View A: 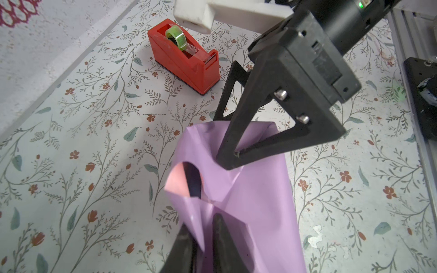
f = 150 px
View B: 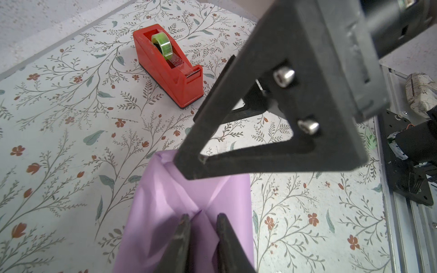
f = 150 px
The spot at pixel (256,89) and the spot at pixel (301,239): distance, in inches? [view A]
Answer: 9.1
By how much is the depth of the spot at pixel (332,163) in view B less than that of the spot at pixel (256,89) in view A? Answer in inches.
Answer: 1.1
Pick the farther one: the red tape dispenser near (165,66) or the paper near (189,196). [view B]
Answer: red tape dispenser
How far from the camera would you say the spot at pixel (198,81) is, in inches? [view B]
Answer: 11.0
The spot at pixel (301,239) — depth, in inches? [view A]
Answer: 8.5
